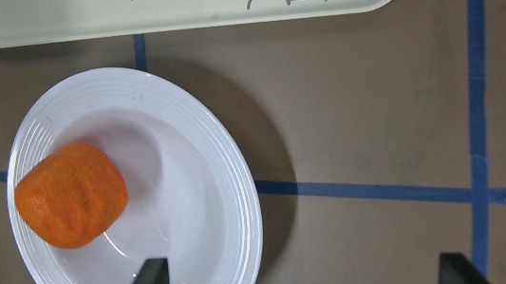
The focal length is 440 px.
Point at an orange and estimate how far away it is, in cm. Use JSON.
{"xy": [73, 195], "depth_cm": 30.7}
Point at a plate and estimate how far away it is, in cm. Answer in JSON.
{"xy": [192, 214], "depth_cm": 34.2}
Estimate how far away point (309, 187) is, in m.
0.316
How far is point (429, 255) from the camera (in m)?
0.297
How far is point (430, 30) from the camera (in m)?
0.279
